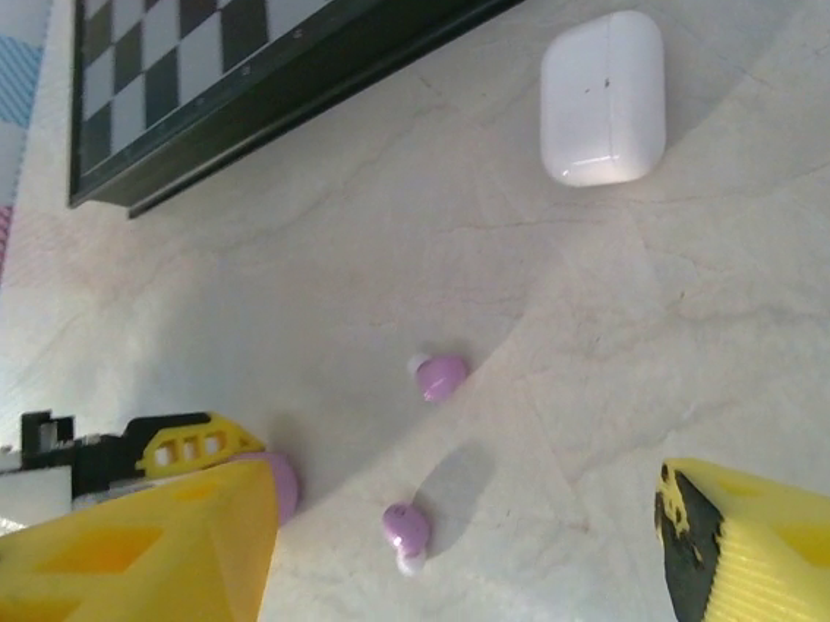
### Which way should you move, and how far in each direction, so you point directly at the closed white charging case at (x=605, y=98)? Answer in centimeters. Just the number. Use signs: + is right and up.
(4.8, 4.0)

### Left or right of the claw is the chessboard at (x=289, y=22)?
left

### What depth would a depth sensor at the camera report for the closed white charging case? Answer in centimeters. Just the number.
19.2

### How deep is the chessboard relative to the fingertips, in the gripper's pointing direction? Answer in centimeters. Just the number.
22.4

### Operator here: in the gripper camera, should I jog up or down to aim at the chessboard?
up

